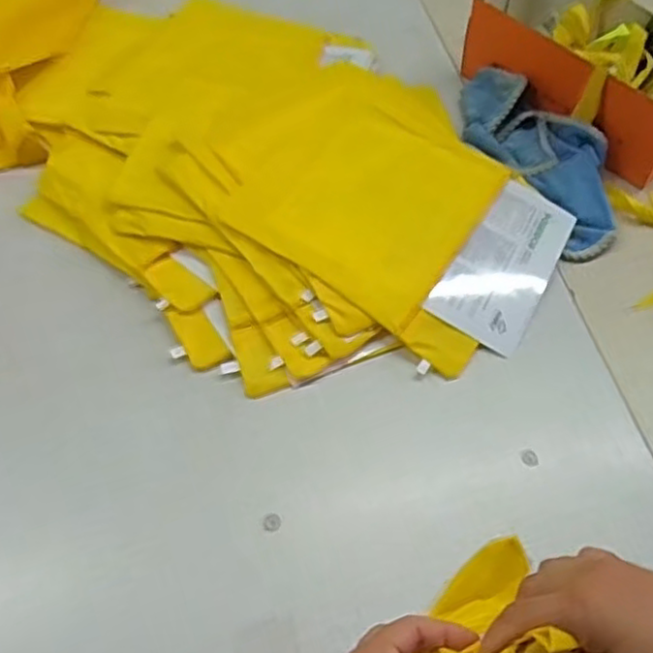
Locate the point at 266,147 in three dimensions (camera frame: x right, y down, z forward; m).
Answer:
(-0.065, -0.200, 0.779)

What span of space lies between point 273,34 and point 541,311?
552mm

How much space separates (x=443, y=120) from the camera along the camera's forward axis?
84.7 centimetres

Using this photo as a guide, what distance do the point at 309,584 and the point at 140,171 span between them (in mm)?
476

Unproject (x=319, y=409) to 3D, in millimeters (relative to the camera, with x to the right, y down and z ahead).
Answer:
(-6, 78, 642)

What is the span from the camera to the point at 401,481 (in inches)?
23.66

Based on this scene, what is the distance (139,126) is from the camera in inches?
32.19

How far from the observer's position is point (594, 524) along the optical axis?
58.2cm

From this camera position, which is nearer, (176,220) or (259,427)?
(259,427)

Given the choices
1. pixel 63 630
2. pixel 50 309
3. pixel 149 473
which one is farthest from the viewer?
pixel 50 309

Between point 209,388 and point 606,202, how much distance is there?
19.33 inches

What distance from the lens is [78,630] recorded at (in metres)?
0.563

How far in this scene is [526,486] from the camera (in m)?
0.601

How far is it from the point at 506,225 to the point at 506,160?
0.122 meters

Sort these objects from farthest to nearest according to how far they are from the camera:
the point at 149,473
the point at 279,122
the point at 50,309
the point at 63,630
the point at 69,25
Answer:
the point at 69,25 → the point at 279,122 → the point at 50,309 → the point at 149,473 → the point at 63,630

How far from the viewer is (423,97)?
0.861 meters

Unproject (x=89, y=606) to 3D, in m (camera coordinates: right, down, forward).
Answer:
(-0.191, 0.228, 0.572)

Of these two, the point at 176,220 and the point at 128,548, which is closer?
the point at 128,548

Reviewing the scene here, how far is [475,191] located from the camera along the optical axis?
0.755m

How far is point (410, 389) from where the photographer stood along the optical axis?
651mm

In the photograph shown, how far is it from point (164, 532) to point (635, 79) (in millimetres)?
763

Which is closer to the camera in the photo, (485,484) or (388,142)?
(485,484)

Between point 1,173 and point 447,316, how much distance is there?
54.1 centimetres
